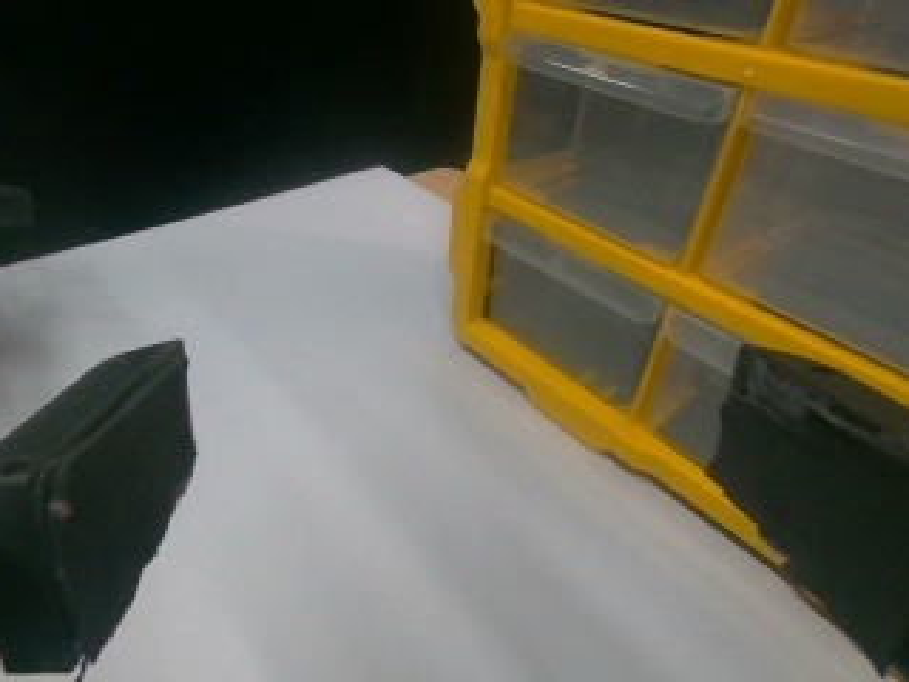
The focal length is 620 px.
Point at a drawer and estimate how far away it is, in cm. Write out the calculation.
Position in the image: (620, 120)
Endpoints: (583, 219), (625, 59)
Span in the image = √((625 − 583)² + (219 − 59)²) = 165 px
True span ≈ 7.8 cm
Distance = focal length × true span ÷ span in the image = 620 × 7.8 ÷ 165 = 29.3 cm
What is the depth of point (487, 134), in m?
0.340
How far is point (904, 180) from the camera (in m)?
0.205
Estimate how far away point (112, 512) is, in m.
0.070
